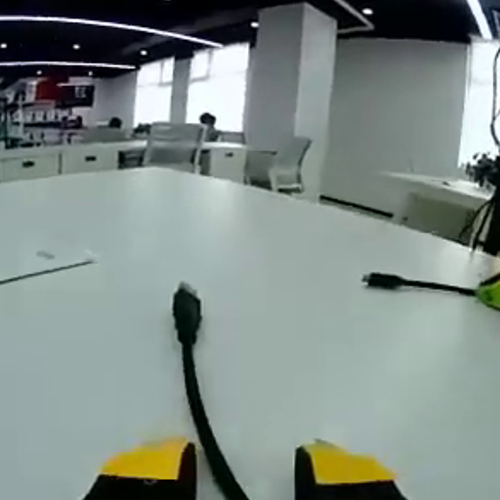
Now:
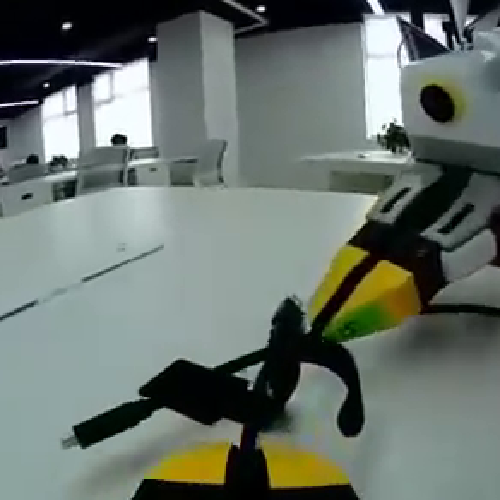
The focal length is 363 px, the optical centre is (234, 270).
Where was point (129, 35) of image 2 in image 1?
[231, 16]
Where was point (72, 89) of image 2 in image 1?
[171, 61]
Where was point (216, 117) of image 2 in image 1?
[307, 114]
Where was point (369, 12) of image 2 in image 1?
[476, 34]
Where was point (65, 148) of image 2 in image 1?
[155, 117]
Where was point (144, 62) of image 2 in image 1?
[245, 46]
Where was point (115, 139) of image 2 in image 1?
[204, 118]
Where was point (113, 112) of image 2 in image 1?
[207, 90]
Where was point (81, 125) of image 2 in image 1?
[173, 98]
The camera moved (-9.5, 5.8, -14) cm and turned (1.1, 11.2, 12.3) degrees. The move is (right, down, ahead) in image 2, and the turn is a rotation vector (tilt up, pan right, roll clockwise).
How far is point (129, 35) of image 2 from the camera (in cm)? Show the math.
Match in image 1: (231, 16)
Lens distortion: too large to triangulate
Estimated depth ≈ 425.8 cm
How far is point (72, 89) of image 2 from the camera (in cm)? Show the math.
Match in image 1: (171, 61)
Lens distortion: too large to triangulate
Estimated depth ≈ 518.4 cm
